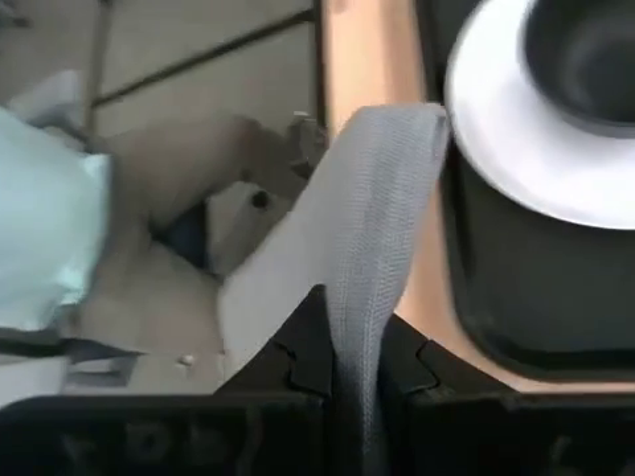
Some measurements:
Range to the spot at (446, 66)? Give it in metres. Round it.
roughly 0.41 m
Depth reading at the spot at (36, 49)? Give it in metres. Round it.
roughly 2.70 m
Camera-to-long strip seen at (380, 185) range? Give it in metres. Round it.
roughly 0.09 m
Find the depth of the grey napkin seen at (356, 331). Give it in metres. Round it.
roughly 0.08 m
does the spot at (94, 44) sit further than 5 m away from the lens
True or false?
false
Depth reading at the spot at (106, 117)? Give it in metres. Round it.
roughly 2.17 m
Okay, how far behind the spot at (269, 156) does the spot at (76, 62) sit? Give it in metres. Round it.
roughly 1.35 m
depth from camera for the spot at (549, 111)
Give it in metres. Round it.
roughly 0.36 m
